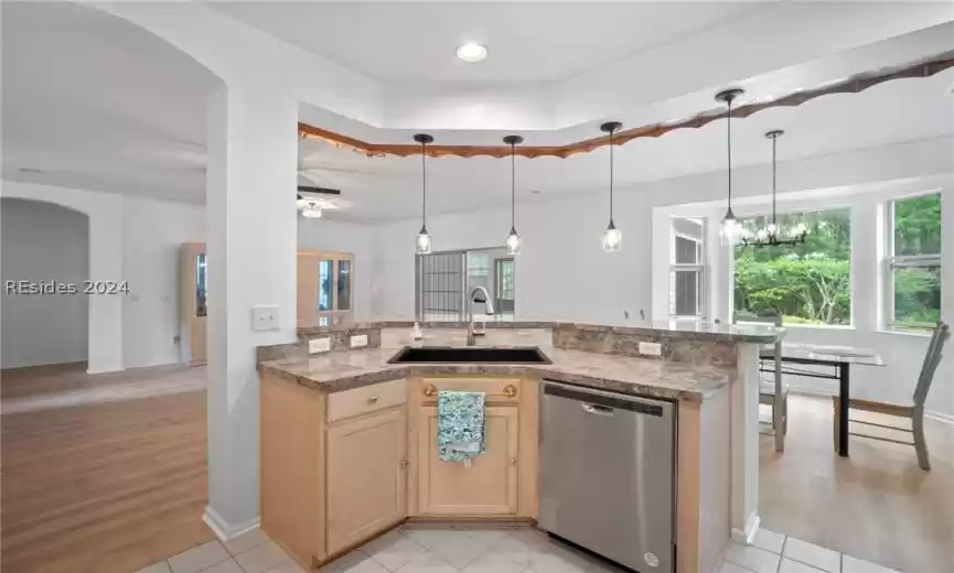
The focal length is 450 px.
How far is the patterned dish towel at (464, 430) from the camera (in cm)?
215.8
